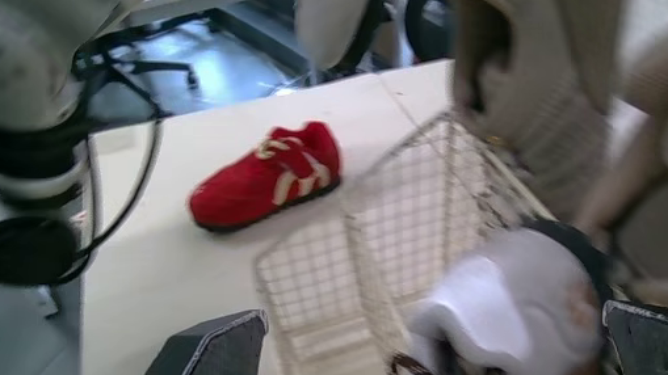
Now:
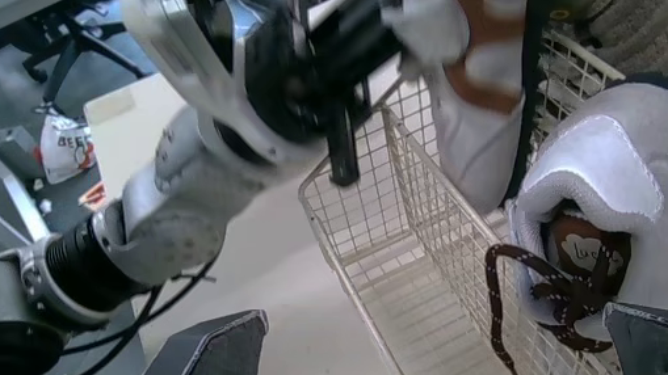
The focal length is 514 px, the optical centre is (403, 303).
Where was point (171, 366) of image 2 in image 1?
on the gripper
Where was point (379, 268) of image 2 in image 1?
[326, 343]
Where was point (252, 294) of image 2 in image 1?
hidden
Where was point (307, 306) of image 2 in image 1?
hidden
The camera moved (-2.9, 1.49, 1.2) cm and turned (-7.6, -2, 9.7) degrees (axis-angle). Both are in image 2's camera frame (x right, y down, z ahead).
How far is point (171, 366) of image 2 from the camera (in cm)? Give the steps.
Match in image 1: it moves with the camera, so can't triangulate
Depth by eye: about 7.2 cm
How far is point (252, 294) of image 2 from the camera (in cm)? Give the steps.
Match in image 1: hidden, so can't triangulate
Depth by eye: about 41.3 cm
